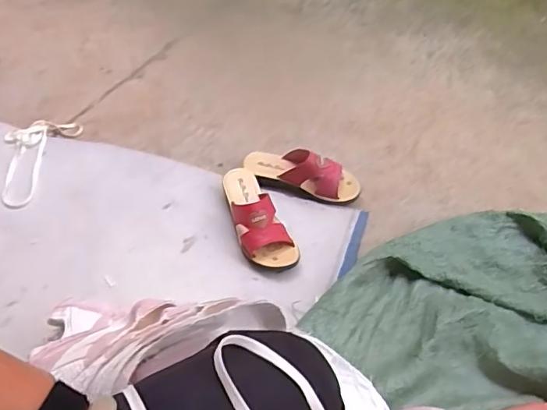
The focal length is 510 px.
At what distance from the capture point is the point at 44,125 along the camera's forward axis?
108.8cm

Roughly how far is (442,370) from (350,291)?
0.178 meters

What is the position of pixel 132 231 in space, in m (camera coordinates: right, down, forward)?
(-0.257, 0.049, 0.923)

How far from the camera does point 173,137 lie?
1.077m

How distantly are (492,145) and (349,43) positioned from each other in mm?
476

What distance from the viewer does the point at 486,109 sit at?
1141 millimetres

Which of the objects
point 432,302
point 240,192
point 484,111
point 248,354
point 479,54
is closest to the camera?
point 248,354

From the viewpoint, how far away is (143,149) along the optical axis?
106.7 centimetres

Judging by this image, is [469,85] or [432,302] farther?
[469,85]

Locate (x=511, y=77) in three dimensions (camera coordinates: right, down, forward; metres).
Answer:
(0.570, -0.306, 1.216)

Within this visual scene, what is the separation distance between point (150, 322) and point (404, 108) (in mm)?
783

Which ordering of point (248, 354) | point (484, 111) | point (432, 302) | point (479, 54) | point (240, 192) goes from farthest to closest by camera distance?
point (479, 54)
point (484, 111)
point (240, 192)
point (432, 302)
point (248, 354)

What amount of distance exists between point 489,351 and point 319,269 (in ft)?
0.954

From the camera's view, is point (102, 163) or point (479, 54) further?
point (479, 54)

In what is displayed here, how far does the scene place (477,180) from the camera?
102.2 cm

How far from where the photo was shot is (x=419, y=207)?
97.9 cm

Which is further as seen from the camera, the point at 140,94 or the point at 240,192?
the point at 140,94

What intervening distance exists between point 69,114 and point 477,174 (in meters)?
0.879

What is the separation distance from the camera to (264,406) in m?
0.345

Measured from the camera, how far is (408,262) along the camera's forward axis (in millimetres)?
851

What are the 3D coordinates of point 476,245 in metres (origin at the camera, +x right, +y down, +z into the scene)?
(0.356, 0.071, 0.891)

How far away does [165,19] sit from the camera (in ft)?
4.745

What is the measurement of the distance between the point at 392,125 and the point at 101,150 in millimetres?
621
